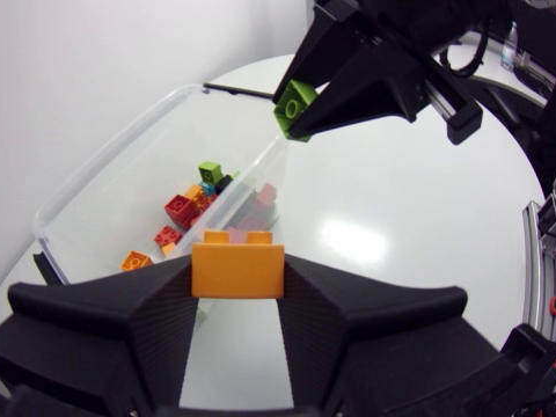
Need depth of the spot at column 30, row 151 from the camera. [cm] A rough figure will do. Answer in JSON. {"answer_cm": 32}
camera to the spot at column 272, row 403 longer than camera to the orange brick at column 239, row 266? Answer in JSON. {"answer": true}
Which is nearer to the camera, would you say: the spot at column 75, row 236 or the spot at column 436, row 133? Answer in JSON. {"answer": "spot at column 75, row 236"}
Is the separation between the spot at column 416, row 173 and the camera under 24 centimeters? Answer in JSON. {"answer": false}
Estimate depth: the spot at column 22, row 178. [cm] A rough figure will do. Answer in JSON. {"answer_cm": 32}
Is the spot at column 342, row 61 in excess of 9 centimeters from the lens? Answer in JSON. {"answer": true}
